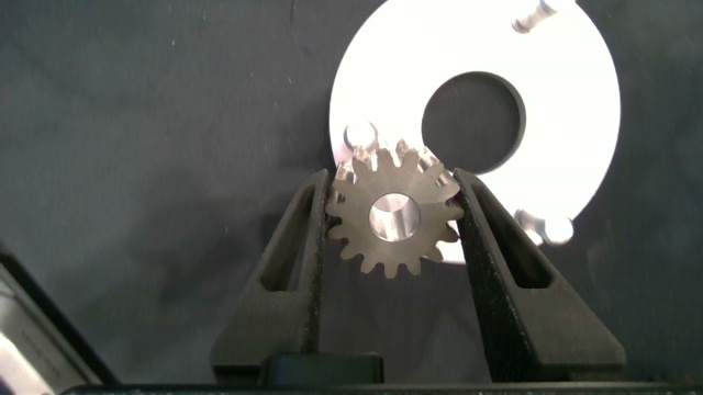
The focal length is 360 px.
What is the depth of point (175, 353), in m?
0.204
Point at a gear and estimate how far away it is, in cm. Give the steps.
Position in the image: (377, 215)
Edge pixels: (331, 194), (448, 221)
Apparent size = sqrt((448 - 331)^2 + (221 - 194)^2) = 120 px
True size ≈ 3.6 cm
Depth = focal length * true size / apparent size = 360 * 3.6 / 120 = 10.8 cm
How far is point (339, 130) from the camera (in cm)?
16.9
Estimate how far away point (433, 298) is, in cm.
19.3
